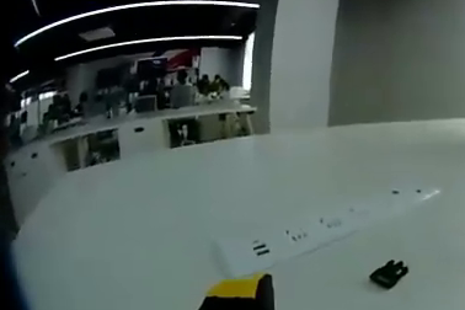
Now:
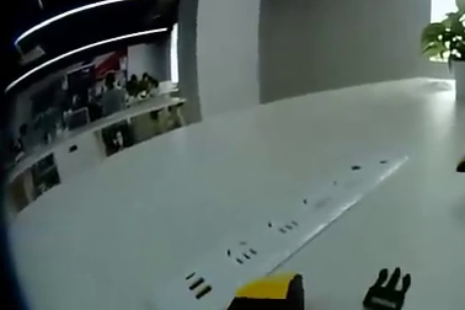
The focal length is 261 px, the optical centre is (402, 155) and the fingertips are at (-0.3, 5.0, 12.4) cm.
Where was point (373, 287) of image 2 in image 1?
[381, 269]
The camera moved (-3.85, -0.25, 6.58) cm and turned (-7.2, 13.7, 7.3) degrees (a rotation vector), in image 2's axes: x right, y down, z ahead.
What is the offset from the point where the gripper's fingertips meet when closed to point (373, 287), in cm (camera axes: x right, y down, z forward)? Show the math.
Match in image 1: (381, 269)
Lens distortion: significant, but it mostly cancels in the depth
Corrected for the turn = (381, 269) rotated by (7.2, -13.7, -7.3) degrees = (331, 241)
Shift in y = 241 − 287 = -46 px
Pixels from centre = 241 − 155 = 86 px
Depth = (focal length × move down − pixels from centre × move ahead) / shift = (261 × (-0.25) − 86 × 6.58) / (-46) = (-65.25 − 565.88) / (-46) = -631.13 / (-46) = 13.7 cm
Right of the camera ≈ -1.7 cm
Down from the camera ≈ 7.7 cm
Offset = (right, down, depth) − fingertips = (-1.7, 7.7, 13.7) − (-0.3, 5.0, 12.4) = (-1.4, 2.7, 1.3) cm
Is that point where the fingertips would close? no
